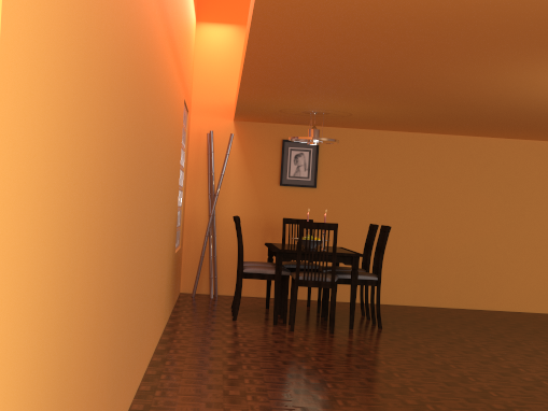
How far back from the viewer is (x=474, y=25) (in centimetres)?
412

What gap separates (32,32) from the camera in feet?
5.19

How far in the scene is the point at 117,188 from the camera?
3.04 meters

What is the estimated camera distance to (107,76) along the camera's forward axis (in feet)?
8.54

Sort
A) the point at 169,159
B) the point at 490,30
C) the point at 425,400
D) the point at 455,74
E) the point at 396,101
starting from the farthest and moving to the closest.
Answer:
the point at 396,101 > the point at 169,159 > the point at 455,74 > the point at 425,400 > the point at 490,30

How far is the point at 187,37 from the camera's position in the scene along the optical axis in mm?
7615

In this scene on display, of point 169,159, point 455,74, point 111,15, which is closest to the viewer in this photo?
point 111,15

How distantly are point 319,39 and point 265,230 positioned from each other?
4835 mm

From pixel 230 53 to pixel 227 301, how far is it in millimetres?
2452

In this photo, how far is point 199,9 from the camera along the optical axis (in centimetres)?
934

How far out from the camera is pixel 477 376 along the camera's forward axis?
17.7ft

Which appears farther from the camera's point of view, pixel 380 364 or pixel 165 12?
pixel 380 364

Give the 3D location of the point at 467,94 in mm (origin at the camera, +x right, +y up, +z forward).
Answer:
(1283, 737, 6361)

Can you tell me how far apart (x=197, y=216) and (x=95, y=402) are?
21.6 ft

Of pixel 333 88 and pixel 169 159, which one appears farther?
pixel 333 88

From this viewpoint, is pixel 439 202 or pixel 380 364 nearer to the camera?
pixel 380 364

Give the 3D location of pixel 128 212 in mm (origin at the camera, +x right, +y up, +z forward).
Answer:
(-528, -26, 3458)

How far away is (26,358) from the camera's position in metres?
1.68

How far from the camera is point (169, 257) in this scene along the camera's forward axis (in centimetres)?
675

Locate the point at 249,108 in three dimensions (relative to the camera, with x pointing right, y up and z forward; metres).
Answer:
(-0.21, 0.82, 8.08)

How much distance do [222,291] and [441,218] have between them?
229 centimetres

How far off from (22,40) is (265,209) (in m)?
7.88

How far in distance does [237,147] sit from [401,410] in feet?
17.5
